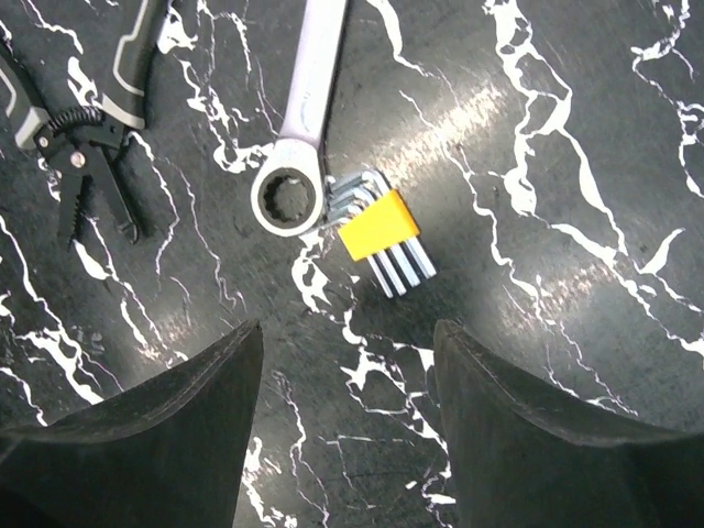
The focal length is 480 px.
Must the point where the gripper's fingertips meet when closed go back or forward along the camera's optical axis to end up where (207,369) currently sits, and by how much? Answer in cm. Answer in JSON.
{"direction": "back", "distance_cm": 4.8}

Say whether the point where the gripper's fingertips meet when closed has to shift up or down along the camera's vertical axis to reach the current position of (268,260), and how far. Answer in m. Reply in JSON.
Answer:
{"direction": "up", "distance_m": 0.022}

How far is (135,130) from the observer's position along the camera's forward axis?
0.24m

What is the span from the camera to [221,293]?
0.808ft

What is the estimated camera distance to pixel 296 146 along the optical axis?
21.7cm

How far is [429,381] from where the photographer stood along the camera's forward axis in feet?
0.76

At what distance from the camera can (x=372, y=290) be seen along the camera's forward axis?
0.756 ft

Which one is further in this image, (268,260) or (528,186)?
(268,260)

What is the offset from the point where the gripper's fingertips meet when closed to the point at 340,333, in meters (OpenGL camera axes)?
(-0.004, -0.014, -0.088)

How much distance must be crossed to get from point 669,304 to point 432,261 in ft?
0.34

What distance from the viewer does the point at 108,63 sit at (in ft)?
0.79

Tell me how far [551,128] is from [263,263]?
0.15 meters

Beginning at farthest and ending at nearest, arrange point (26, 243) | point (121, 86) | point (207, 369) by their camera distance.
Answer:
point (26, 243) → point (121, 86) → point (207, 369)

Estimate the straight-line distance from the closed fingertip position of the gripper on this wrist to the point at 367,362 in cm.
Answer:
9.2

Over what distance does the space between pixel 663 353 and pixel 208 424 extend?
0.661 feet

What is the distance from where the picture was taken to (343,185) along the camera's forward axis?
0.22 metres

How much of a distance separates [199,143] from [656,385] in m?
0.24

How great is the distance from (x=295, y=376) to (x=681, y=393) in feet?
0.59

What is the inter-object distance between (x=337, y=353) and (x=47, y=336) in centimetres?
17.1

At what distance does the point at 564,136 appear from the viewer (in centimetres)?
20.4

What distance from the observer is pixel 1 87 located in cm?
24.4

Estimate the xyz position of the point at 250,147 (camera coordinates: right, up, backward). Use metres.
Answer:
(-0.050, 0.056, -0.232)

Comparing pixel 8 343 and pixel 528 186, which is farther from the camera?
pixel 8 343

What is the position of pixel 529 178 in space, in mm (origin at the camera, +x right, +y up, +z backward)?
(78, 37, -209)

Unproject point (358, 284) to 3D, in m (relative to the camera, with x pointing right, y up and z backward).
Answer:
(0.003, -0.010, -0.231)

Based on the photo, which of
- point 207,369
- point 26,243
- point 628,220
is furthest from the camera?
point 26,243

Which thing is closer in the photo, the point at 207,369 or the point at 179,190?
the point at 207,369
